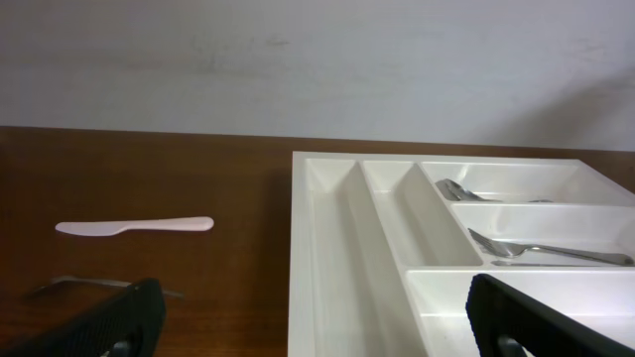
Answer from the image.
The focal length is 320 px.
Is the thin metal utensil at <66, 278> in the direction the gripper goes when it moves right in the camera image?

no

Would the right arm have the shorter reach to the metal handle at <613, 258>, if arms stood at the photo's left and right edges?

yes

If the camera image is displayed rotated a half-turn, which side, left or right, would the thin metal utensil at <66, 278> be on relative to the metal handle at <613, 258>?

right

